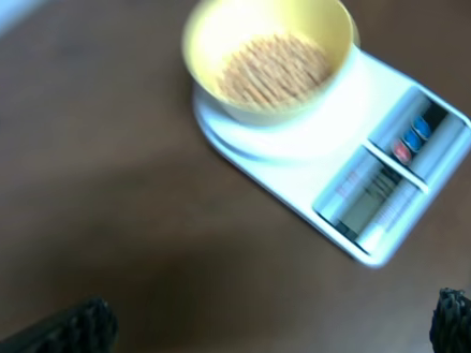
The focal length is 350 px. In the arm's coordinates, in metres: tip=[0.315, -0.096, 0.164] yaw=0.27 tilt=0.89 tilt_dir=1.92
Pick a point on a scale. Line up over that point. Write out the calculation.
Scale: pixel (355, 164)
Spot straight below the gripper: (296, 339)
Offset right in the image ≈ 0.048 m
Offset up in the image ≈ 0.124 m
Image right, in the arm's axes = (cos(yaw), sin(yaw)) = (cos(0.27), sin(0.27)) = (0.964, 0.267)
Image up, in the arm's axes = (-sin(yaw), cos(yaw)) = (-0.267, 0.964)
Move = offset right * image right + offset up * image up = 0.048 * (0.964, 0.267) + 0.124 * (-0.267, 0.964) = (0.013, 0.132) m
Goal = tip + move = (0.315, -0.096) + (0.013, 0.132) = (0.328, 0.036) m
Length of the move = sqrt(0.013^2 + 0.132^2) = 0.133 m
Already lined up (within 0.02 m)? 0.133 >= 0.02, so no
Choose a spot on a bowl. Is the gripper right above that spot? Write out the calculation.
Bowl: pixel (226, 21)
Spot straight below the gripper: (296, 339)
Offset right in the image ≈ -0.048 m
Offset up in the image ≈ 0.225 m
Image right, in the arm's axes = (cos(yaw), sin(yaw)) = (cos(0.27), sin(0.27)) = (0.964, 0.267)
Image up, in the arm's axes = (-sin(yaw), cos(yaw)) = (-0.267, 0.964)
Move = offset right * image right + offset up * image up = -0.048 * (0.964, 0.267) + 0.225 * (-0.267, 0.964) = (-0.106, 0.204) m
Goal = tip + move = (0.315, -0.096) + (-0.106, 0.204) = (0.209, 0.108) m
Length of the move = sqrt((-0.106)^2 + 0.204^2) = 0.230 m
Lined up (within 0.02 m)? 0.230 >= 0.02, so no
